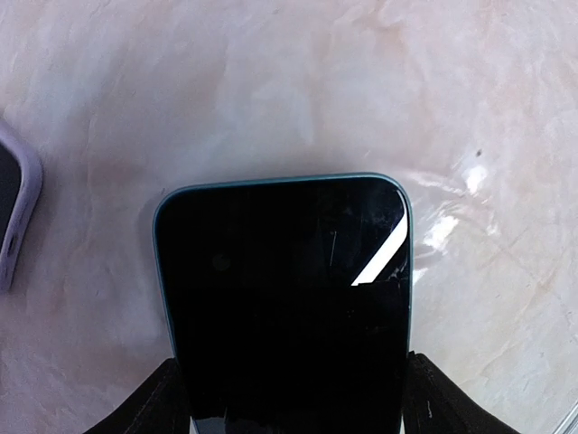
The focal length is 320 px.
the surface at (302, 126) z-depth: 0.103m.
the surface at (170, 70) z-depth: 0.103m.
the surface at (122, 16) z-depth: 0.102m.
